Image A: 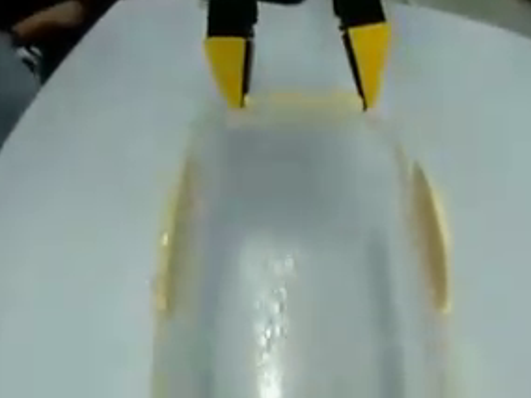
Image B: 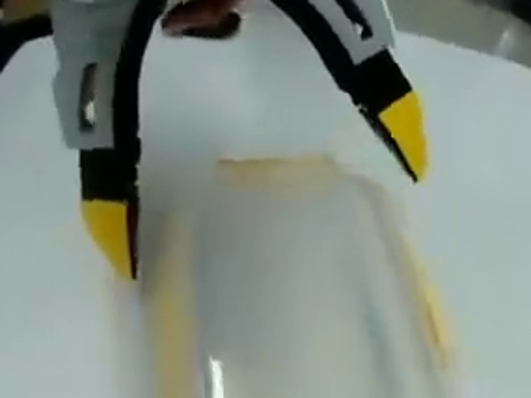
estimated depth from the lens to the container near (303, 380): 19.7 centimetres
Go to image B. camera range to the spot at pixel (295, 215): 27.6 centimetres
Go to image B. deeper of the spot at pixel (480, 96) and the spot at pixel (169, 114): the spot at pixel (480, 96)
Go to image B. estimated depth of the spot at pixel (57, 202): 27.1 centimetres
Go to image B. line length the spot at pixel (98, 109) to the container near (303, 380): 16.9 centimetres
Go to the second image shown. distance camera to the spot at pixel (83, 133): 14.6 centimetres
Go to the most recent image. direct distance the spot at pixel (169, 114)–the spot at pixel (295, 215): 15.7 centimetres
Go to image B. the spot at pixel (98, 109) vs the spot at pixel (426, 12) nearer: the spot at pixel (98, 109)
